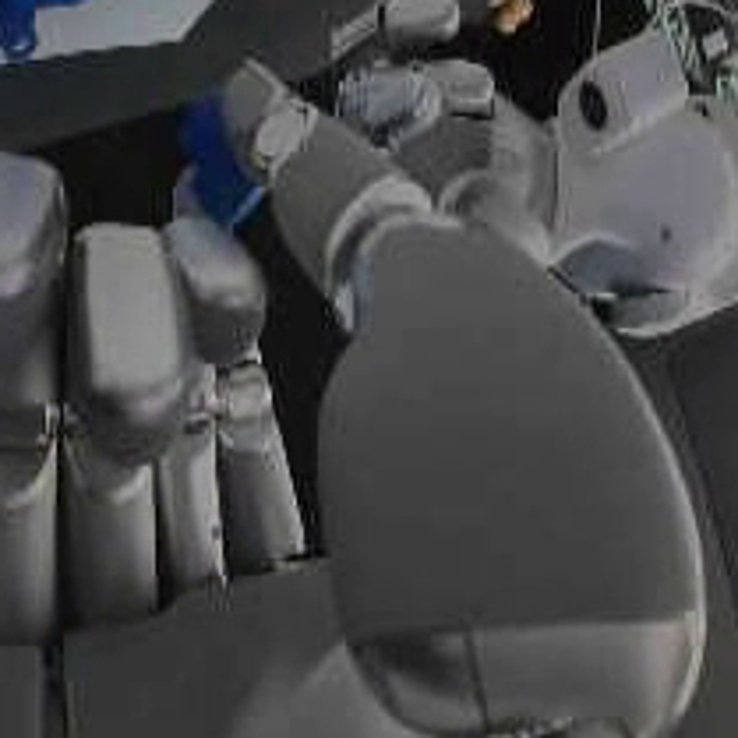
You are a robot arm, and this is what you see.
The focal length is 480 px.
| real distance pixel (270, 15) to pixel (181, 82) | 98 millimetres |
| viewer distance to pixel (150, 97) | 368 millimetres |
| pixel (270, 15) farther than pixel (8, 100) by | 168 millimetres |
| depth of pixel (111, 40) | 227 millimetres |
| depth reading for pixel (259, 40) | 424 millimetres |
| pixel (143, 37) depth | 251 millimetres |
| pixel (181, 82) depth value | 387 millimetres |
